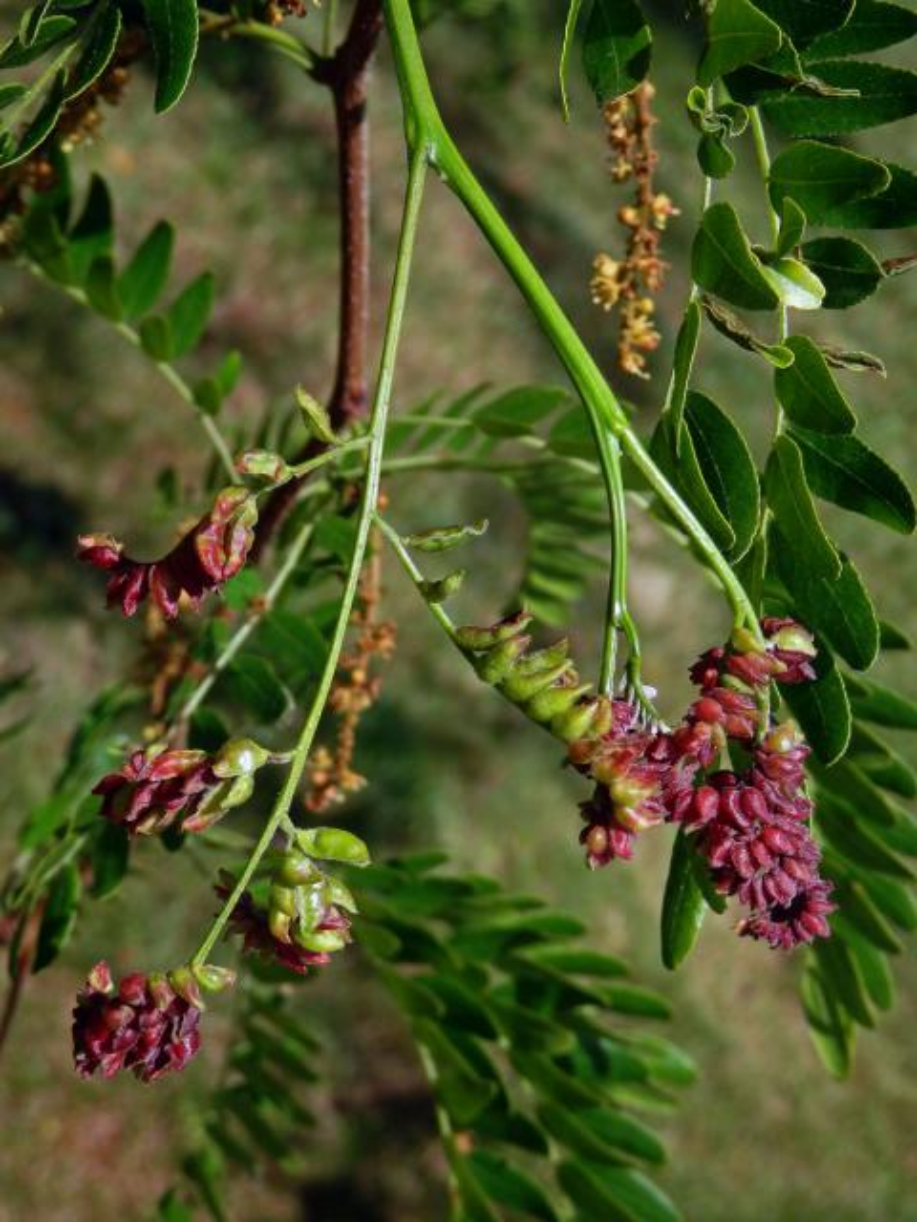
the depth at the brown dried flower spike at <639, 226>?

396 millimetres

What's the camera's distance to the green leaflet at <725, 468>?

347 millimetres

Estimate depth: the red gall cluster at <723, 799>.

325 millimetres

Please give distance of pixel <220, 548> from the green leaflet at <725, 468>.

81 millimetres

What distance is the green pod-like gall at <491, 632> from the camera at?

321 millimetres

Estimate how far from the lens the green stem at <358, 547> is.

320 millimetres

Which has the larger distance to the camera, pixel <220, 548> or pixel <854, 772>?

Pixel <854, 772>

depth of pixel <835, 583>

349 millimetres

